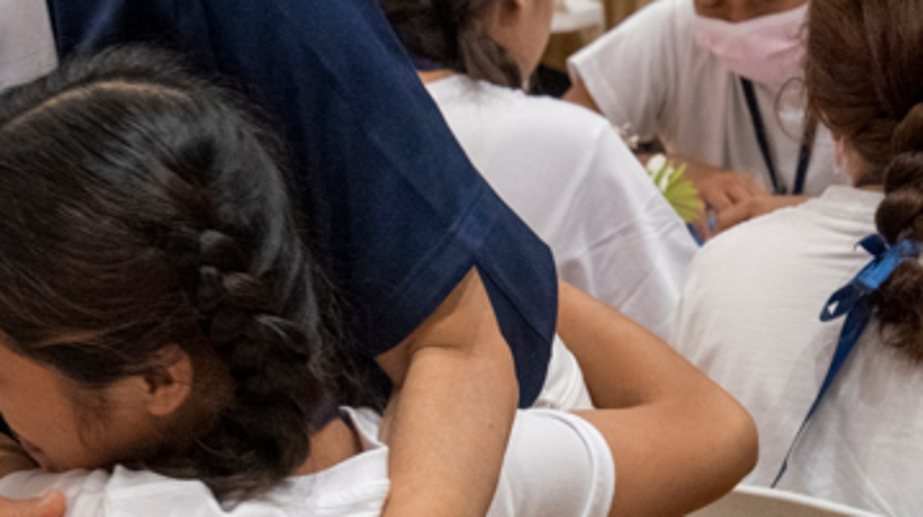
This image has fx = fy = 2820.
Give the depth of pixel (106, 407) relative to the camera. Measure in centimeters. Just the number. -> 164
Give the depth of pixel (458, 3) relative to the camera. Measure in centimeters. Just the number. -> 269
Give the depth of the pink face mask located at (759, 45) relative to the camera. Measure in centimeters. Just the number. -> 319
Give the depth of the white sleeve located at (554, 492) relative to the camera. Measure in centimeters. Just the number. -> 175
Give the depth of pixel (29, 291) relative to the camera. Measure in centimeters. Just the number. -> 159
Give the depth of pixel (186, 243) relative to the camera. Measure in centimeters. Just the number. -> 158
Distance from the white sleeve located at (554, 492) to the pink face mask located at (759, 45), in centimeters? Just the number. -> 158
